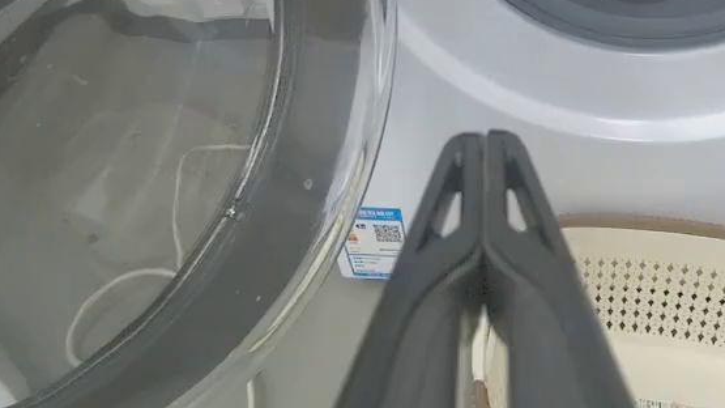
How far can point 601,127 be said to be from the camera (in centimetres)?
51.6

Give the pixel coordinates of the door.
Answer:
(51, 115)

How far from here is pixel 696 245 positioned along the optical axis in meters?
0.543

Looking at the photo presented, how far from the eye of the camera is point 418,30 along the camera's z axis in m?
0.504

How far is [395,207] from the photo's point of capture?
24.90 inches

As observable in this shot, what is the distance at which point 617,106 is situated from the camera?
0.507m

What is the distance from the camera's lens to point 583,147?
527mm

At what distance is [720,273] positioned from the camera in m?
0.552

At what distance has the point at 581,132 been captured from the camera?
519 mm
